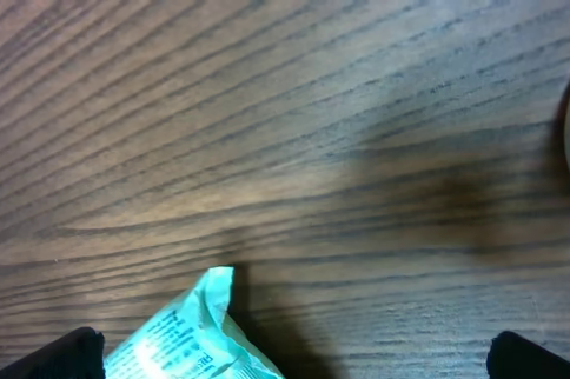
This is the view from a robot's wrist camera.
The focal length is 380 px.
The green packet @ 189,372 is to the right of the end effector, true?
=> nope
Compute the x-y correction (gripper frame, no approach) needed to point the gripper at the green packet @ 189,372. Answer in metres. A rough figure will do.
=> left 0.04 metres; down 0.03 metres
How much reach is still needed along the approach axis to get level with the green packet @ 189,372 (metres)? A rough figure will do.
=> 0.02 metres
